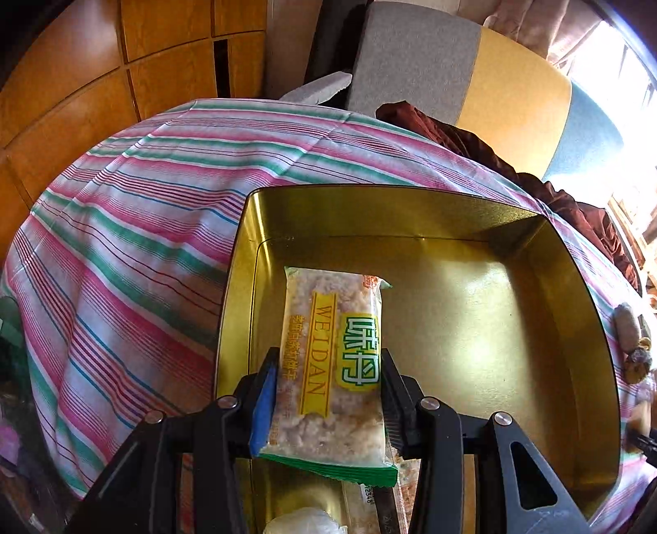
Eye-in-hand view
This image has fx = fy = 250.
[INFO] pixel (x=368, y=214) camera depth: 0.189 m
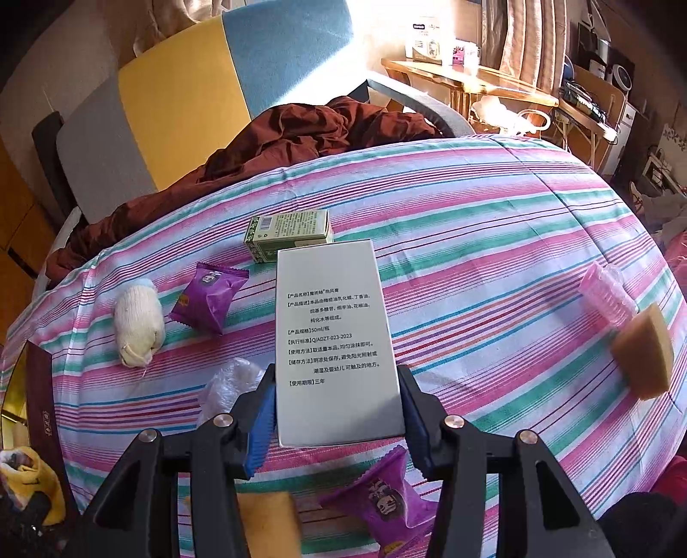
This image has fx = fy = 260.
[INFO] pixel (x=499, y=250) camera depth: 0.211 m
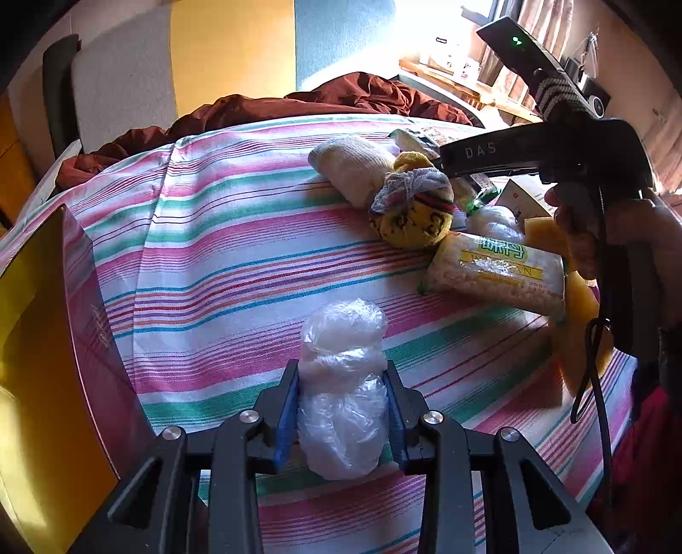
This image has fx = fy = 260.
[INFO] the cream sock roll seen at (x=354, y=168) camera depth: 0.182 m
